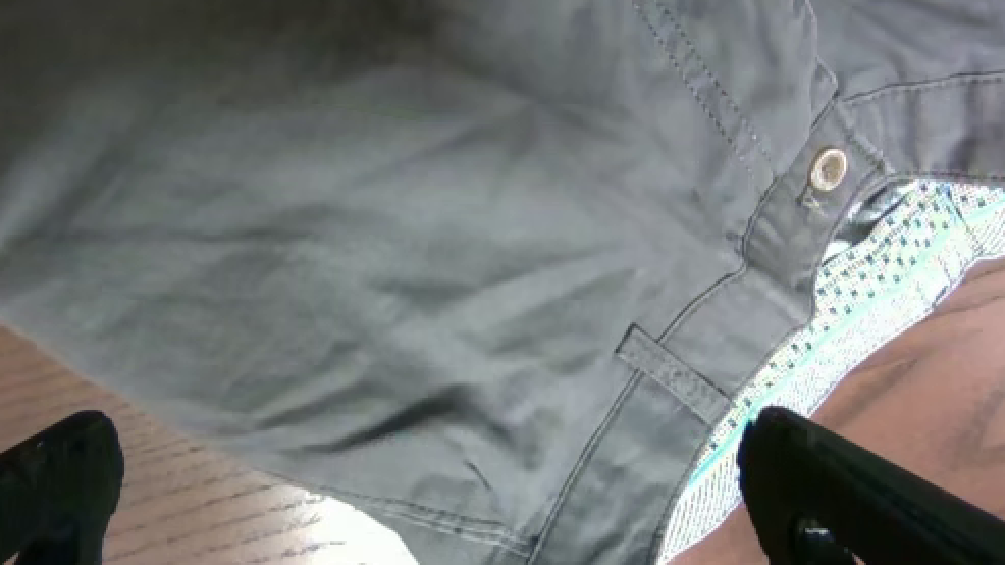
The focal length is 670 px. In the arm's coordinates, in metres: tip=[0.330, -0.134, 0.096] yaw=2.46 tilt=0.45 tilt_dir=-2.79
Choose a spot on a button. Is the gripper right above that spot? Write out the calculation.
Button: pixel (828, 170)
Where the gripper would land: (347, 299)
Gap right in the picture ≈ 0.165 m
Gap up in the picture ≈ 0.039 m
Picture right, in the arm's axes = (cos(yaw), sin(yaw)) = (cos(2.46), sin(2.46)) = (-0.777, 0.630)
Picture up, in the arm's axes = (-sin(yaw), cos(yaw)) = (-0.630, -0.777)
Move = gap right × picture right + gap up × picture up = 0.165 × (-0.777, 0.630) + 0.039 × (-0.630, -0.777) = (-0.153, 0.074) m
Target = tip + move = (0.330, -0.134) + (-0.153, 0.074) = (0.177, -0.060) m
Distance to move = √((-0.153)² + 0.074²) = 0.170 m
Lined up (within 0.02 m)? 0.170 ≥ 0.02, so no
